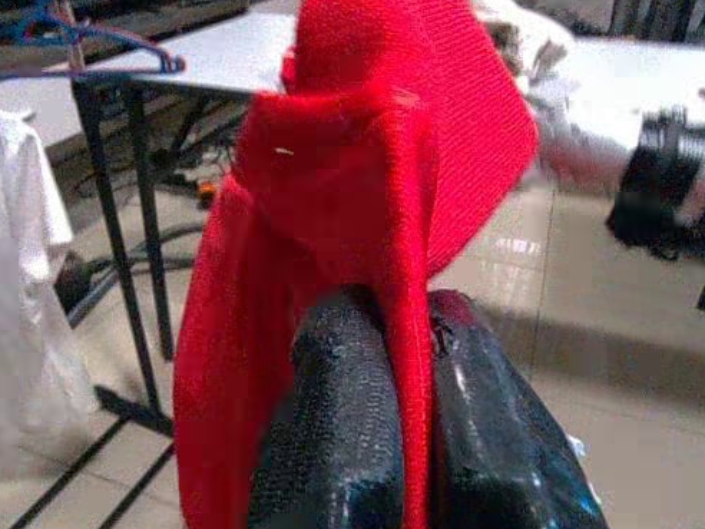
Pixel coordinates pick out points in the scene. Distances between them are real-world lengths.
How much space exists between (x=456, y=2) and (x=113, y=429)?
1.213 m

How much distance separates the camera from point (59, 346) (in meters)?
0.798

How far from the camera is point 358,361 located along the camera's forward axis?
0.216 feet

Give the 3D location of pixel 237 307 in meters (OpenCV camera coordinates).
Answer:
(-0.028, 0.011, 0.141)

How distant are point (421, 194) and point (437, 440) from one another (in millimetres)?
33

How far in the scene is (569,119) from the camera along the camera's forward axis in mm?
378

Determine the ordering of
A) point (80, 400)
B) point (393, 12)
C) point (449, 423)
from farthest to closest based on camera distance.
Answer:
point (80, 400), point (393, 12), point (449, 423)

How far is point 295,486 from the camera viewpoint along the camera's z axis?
5.7 centimetres

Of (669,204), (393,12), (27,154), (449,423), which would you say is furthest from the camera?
(27,154)

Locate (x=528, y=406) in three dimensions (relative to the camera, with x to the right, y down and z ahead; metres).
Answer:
(0.020, 0.016, 0.067)

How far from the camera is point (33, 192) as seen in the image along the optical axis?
2.236 ft

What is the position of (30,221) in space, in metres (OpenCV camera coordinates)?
(-0.389, -0.051, 0.698)

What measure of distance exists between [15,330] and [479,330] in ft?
2.684

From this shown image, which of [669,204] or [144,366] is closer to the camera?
[669,204]

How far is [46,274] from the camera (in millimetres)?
722

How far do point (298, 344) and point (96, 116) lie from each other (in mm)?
908

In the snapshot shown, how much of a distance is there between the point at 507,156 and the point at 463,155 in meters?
0.010

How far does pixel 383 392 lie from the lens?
0.063 metres

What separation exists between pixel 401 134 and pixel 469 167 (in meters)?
0.026

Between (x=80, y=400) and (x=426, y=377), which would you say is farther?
(x=80, y=400)

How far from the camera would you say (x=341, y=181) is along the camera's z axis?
89 mm

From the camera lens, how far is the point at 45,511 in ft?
3.294

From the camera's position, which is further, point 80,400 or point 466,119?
point 80,400
